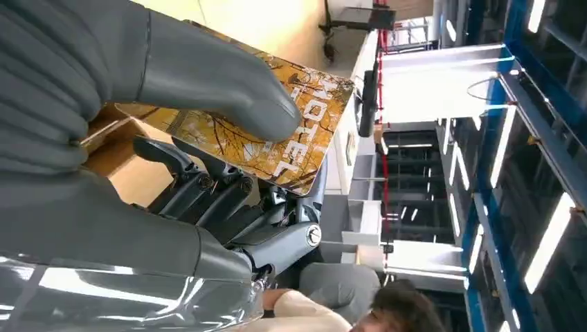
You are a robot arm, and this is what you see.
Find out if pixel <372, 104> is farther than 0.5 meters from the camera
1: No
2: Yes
2
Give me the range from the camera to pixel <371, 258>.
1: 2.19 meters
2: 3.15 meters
2
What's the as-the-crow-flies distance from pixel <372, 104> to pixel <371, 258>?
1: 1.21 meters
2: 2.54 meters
2
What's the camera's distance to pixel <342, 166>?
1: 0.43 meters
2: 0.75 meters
2
